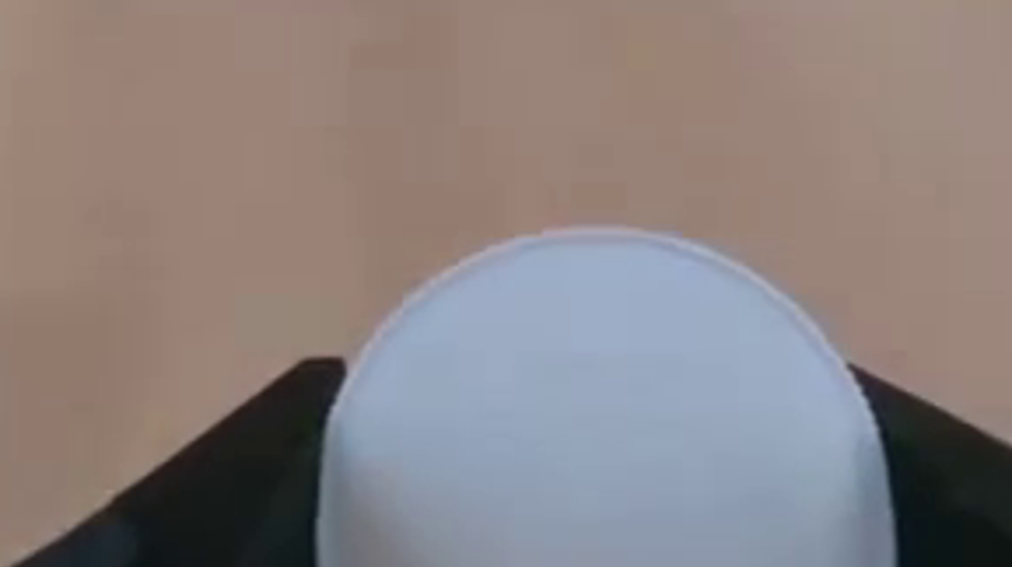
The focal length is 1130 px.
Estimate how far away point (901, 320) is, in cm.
26.9
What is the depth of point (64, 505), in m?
0.22
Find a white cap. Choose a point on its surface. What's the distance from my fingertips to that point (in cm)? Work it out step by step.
Where the fingertips would meet: pixel (565, 435), depth ≈ 10.9 cm
White cap: pixel (611, 516), depth ≈ 8.8 cm
Ahead = object depth - fingertip depth = 8.8 - 10.9 = -2.1 cm
Right of the fingertips ≈ 0.2 cm
Down from the fingertips ≈ 0.3 cm
Distance = √(ahead² + right² + down²) = √((-2.1)² + 0.2² + 0.3²) = 2.1 cm
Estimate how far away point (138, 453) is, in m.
0.23
